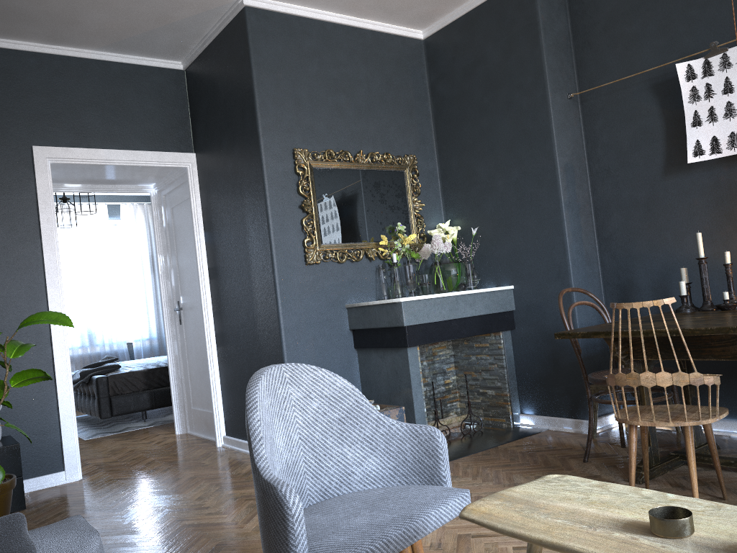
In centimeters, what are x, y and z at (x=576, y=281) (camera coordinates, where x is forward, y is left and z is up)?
(404, -132, 3)

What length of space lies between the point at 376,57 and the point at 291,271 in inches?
69.7

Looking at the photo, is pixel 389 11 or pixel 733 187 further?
pixel 389 11

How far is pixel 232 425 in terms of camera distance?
15.7ft

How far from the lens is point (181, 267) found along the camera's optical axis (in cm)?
552

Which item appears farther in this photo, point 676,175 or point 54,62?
point 54,62

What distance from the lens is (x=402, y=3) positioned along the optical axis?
4431 mm

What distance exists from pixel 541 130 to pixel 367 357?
1862 mm

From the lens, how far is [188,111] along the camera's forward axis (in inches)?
197

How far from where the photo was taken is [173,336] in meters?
5.69

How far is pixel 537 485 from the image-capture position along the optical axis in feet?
4.31

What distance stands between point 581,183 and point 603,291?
721mm

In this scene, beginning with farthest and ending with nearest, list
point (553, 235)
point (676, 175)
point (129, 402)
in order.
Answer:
point (129, 402) → point (553, 235) → point (676, 175)

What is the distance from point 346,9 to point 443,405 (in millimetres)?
2896

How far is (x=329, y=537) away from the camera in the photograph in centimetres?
152

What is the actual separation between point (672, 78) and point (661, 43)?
22 cm

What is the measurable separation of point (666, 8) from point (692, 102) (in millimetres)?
625

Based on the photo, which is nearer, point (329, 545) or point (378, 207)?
point (329, 545)

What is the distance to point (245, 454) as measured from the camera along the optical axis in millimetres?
4501

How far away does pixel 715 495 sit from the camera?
105 inches

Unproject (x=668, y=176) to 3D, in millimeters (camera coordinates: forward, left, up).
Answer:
(3770, -1771, 649)

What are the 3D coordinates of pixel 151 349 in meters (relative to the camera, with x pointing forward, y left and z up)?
(9.14, 3.11, -0.90)

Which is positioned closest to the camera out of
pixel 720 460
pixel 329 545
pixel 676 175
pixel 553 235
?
pixel 329 545
